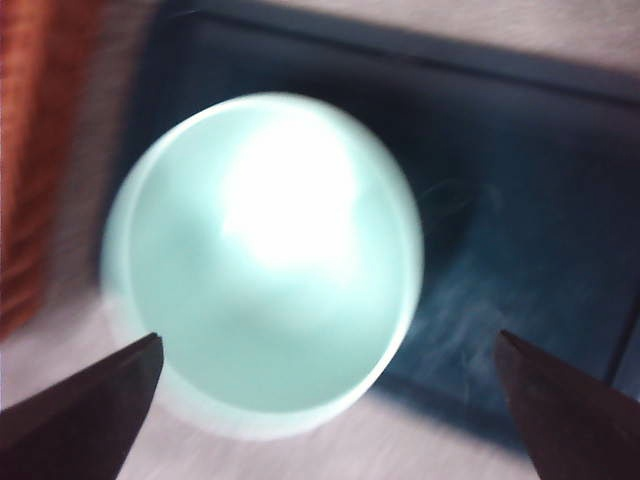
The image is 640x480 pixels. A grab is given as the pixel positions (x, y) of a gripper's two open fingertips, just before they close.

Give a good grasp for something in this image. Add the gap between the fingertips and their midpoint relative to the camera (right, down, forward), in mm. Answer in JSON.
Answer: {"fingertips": [[213, 96], [276, 266]], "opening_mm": 79, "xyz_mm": [-36, -25, 196]}

